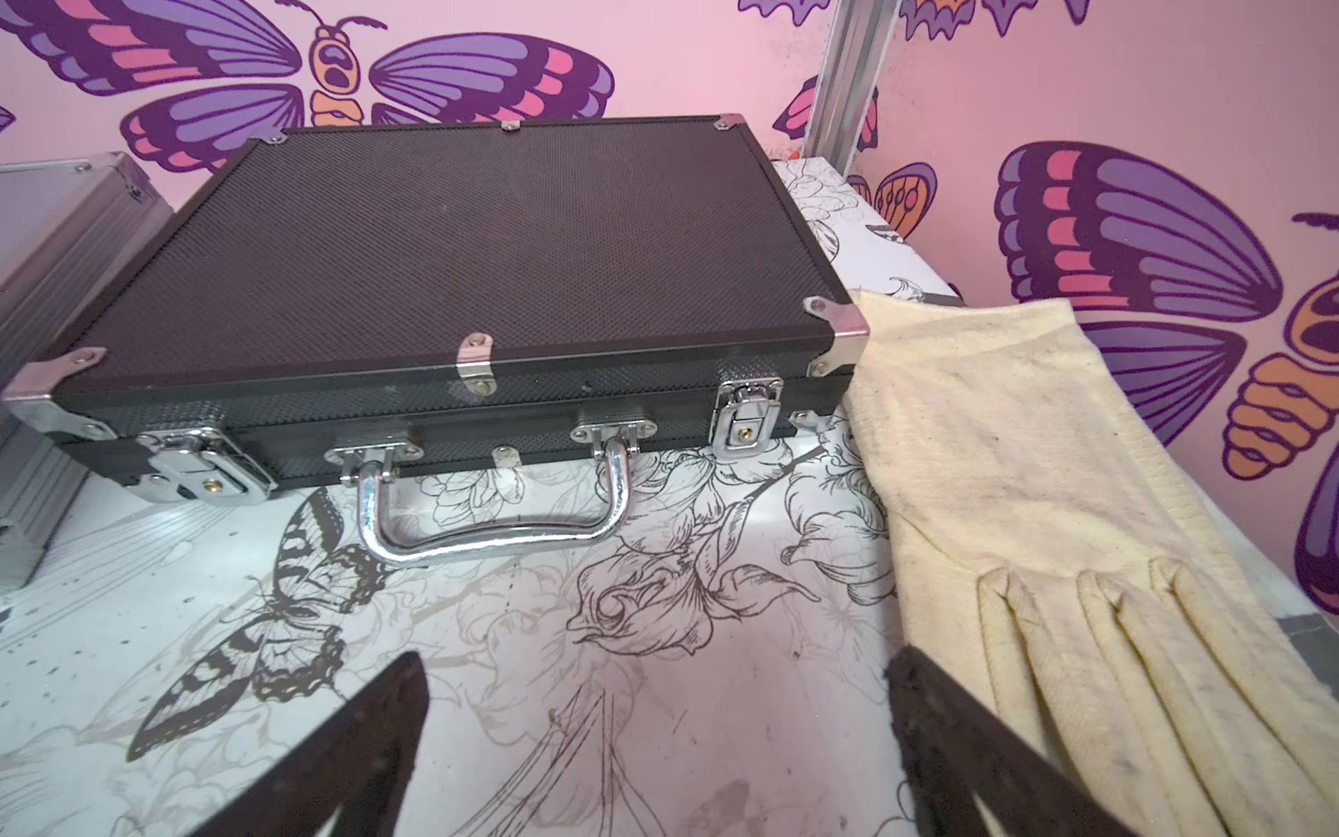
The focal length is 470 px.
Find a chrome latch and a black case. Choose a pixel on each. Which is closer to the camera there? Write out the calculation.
Chrome latch: pixel (746, 413), depth ≈ 19.0 cm
Black case: pixel (611, 242), depth ≈ 21.4 cm
Depths: 19.0 < 21.4
Closer: chrome latch
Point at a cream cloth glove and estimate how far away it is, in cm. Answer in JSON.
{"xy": [1076, 597], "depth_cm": 16.0}
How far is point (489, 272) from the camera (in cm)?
19.8
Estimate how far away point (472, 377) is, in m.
0.17
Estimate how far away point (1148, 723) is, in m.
0.14
